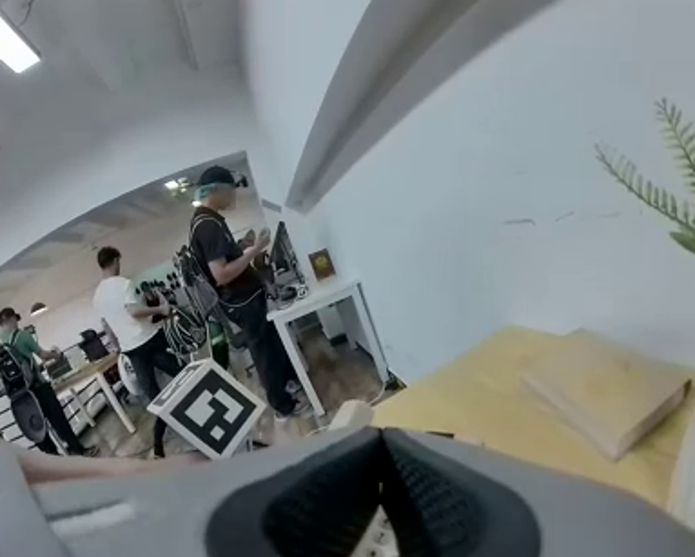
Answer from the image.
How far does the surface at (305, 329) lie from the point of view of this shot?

It's 3.56 m away.

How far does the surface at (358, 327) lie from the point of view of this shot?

It's 2.19 m away.

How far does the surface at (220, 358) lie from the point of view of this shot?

It's 1.69 m away.

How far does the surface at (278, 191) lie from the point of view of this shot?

It's 2.82 m away.

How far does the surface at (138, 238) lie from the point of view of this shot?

It's 4.26 m away.

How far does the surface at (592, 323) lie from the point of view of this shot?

It's 0.39 m away.

